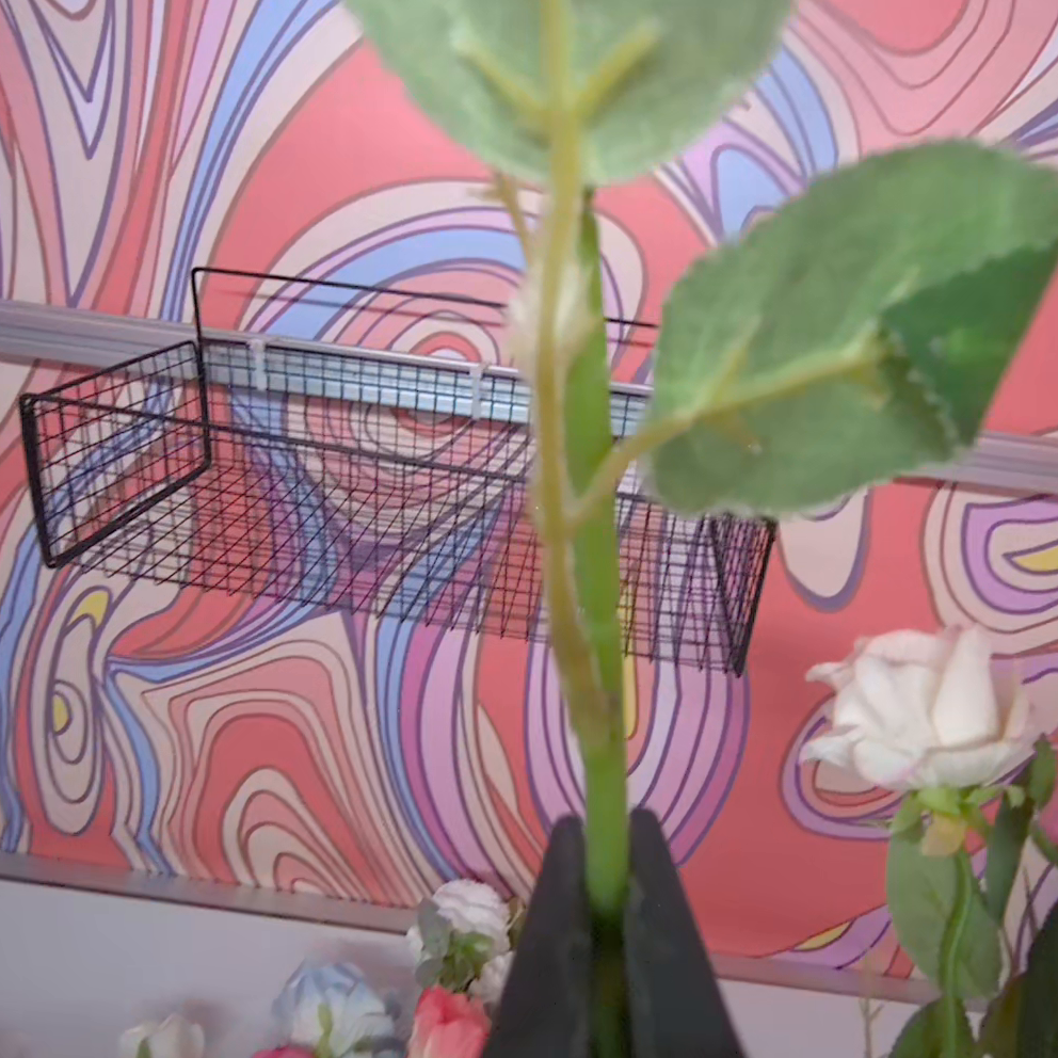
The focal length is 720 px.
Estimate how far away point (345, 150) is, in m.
0.495
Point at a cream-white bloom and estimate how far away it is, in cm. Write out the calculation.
Pixel: (931, 712)
Edge pixels: (830, 713), (1028, 704)
Apparent size = √((1028 - 830)² + (713 - 704)²) = 198 px
True size ≈ 6.9 cm
Depth = focal length · true size / apparent size = 720 · 6.9 / 198 = 25.1 cm
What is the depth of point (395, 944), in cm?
60.3
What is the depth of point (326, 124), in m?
0.491
